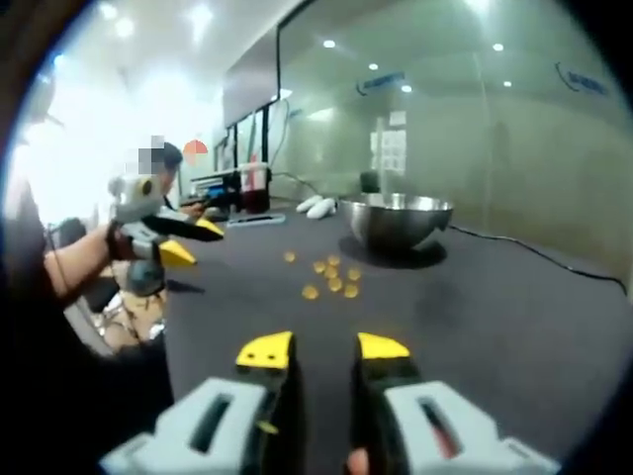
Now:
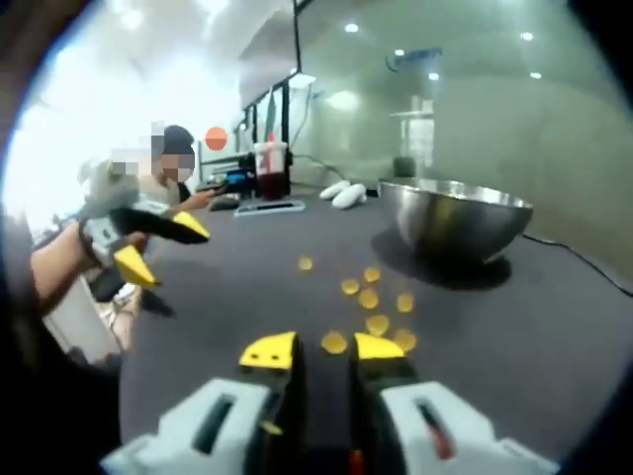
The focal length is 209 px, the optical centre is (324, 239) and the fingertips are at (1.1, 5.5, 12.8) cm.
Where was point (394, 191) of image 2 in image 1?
[347, 207]
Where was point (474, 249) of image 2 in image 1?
[411, 245]
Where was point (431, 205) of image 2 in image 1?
[371, 215]
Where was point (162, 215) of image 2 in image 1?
[186, 221]
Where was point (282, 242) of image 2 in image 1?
[270, 246]
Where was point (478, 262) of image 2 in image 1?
[414, 253]
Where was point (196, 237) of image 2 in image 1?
[213, 236]
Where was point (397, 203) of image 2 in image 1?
[350, 215]
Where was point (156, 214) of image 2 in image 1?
[180, 220]
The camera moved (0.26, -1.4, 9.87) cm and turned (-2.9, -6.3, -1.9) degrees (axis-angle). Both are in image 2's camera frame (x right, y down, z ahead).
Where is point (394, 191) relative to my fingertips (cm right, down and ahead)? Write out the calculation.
Match in image 1: (347, 207)
Lens distortion: too large to triangulate
Depth by eye ≈ 18.4 cm
Right of the camera ≈ 6.5 cm
Down from the camera ≈ -4.5 cm
From the fingertips = (right, down, depth) − fingertips = (6.5, -4.5, 18.4) − (1.1, 5.5, 12.8) = (5.4, -10.0, 5.6) cm
Between the fingers? no
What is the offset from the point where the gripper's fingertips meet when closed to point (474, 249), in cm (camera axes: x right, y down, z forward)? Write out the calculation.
Match in image 1: (411, 245)
Lens distortion: too large to triangulate
Depth by eye ≈ 15.3 cm
Right of the camera ≈ 13.5 cm
Down from the camera ≈ 0.9 cm
From the fingertips = (right, down, depth) − fingertips = (13.5, 0.9, 15.3) − (1.1, 5.5, 12.8) = (12.4, -4.6, 2.5) cm
Between the fingers? no
